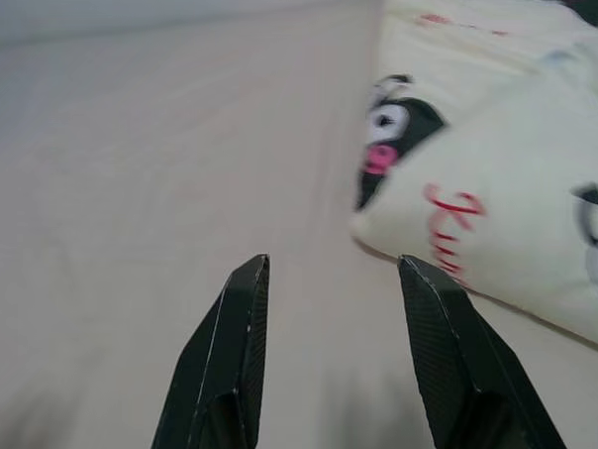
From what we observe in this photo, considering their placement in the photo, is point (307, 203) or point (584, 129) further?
point (307, 203)

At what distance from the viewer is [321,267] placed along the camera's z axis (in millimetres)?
433

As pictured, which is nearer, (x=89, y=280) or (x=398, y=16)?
(x=89, y=280)

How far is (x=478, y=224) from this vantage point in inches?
12.91

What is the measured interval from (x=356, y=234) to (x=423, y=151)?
10.9 cm

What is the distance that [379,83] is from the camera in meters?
0.542

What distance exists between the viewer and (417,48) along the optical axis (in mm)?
564

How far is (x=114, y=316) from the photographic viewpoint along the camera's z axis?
1.478 feet

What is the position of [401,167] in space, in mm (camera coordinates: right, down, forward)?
(95, -53, 371)

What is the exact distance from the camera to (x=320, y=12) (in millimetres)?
821

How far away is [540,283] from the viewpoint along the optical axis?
313 mm

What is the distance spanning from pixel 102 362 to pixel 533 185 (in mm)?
438

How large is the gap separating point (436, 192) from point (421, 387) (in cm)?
27.7

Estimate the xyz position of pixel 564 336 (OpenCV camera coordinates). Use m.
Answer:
(0.224, 0.094, 0.338)

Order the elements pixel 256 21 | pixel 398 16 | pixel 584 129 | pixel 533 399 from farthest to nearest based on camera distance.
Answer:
pixel 256 21, pixel 398 16, pixel 584 129, pixel 533 399

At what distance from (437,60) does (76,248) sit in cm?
53.5

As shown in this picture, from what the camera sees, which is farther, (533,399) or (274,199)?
(274,199)

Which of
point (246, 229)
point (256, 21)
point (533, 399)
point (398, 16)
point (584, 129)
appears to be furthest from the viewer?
point (256, 21)

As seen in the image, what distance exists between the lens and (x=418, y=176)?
35.7 centimetres

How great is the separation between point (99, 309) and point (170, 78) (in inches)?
19.92

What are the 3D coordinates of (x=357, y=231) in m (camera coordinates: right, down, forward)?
(0.061, 0.007, 0.419)

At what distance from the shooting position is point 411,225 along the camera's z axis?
35.9 cm

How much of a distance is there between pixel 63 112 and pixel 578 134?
2.793 ft
